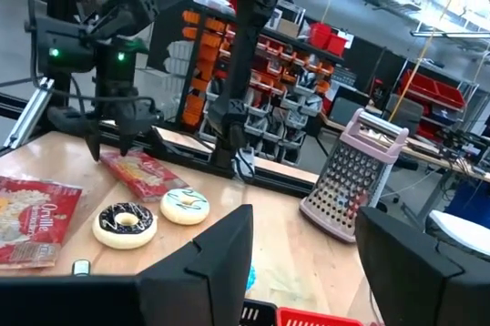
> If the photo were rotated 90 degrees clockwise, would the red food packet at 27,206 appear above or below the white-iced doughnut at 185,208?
above
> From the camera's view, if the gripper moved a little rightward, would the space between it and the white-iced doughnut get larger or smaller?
larger
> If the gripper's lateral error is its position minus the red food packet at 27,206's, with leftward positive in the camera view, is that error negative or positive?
negative
